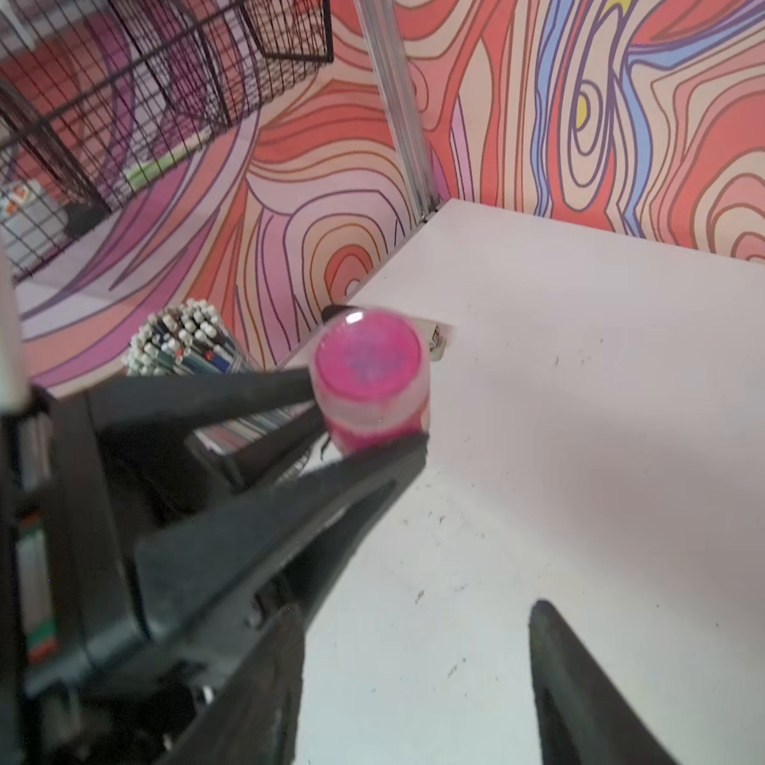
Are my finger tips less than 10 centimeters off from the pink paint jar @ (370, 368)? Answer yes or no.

Yes

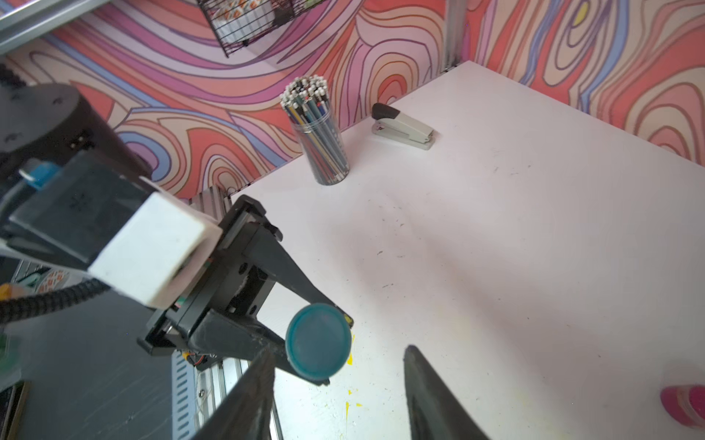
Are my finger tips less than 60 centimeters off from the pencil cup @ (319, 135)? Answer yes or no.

Yes

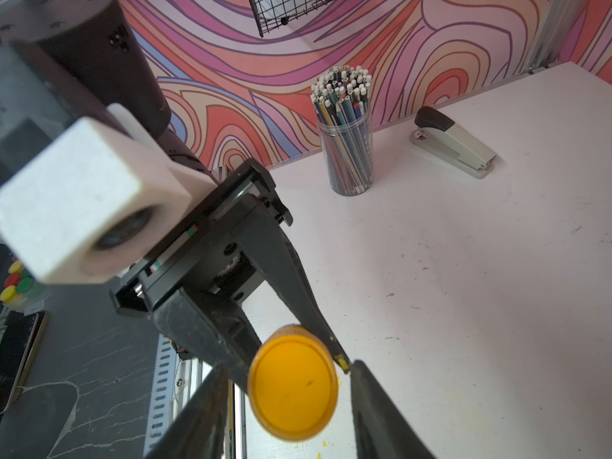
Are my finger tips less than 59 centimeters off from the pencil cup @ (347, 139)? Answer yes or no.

Yes

